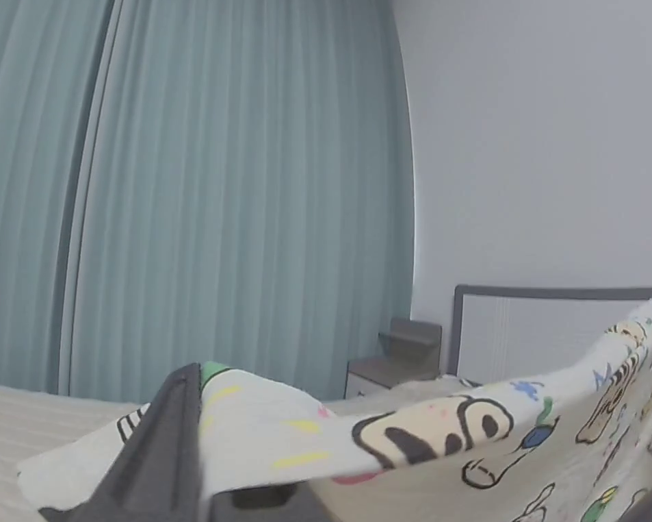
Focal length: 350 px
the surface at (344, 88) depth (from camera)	1.83 metres
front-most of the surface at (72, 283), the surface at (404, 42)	the surface at (72, 283)
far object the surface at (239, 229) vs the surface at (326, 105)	the surface at (326, 105)
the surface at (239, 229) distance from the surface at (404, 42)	1.64 metres
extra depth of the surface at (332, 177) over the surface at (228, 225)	0.30 metres
